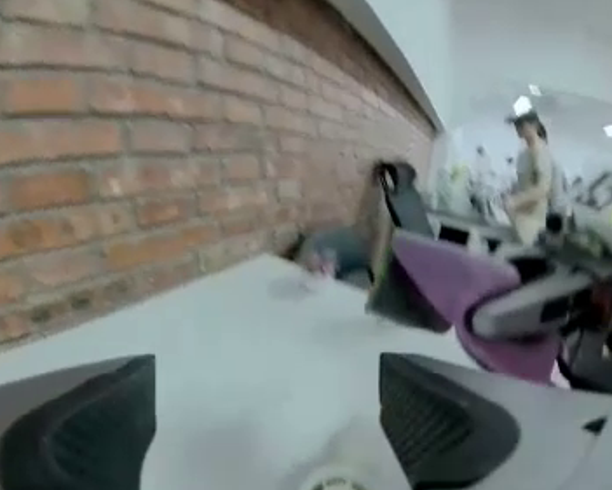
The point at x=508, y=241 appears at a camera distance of 1241 mm.
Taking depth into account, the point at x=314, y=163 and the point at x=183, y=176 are 449 mm apart.
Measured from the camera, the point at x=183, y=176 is 419 mm away.
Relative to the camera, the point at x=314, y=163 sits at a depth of 776 mm.
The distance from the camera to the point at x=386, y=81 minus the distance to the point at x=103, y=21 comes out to 930 mm.
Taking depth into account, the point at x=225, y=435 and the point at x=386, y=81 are 1442 mm apart.
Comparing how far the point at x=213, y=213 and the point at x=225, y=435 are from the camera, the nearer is the point at x=225, y=435.
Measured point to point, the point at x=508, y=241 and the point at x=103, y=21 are 1705 mm apart.
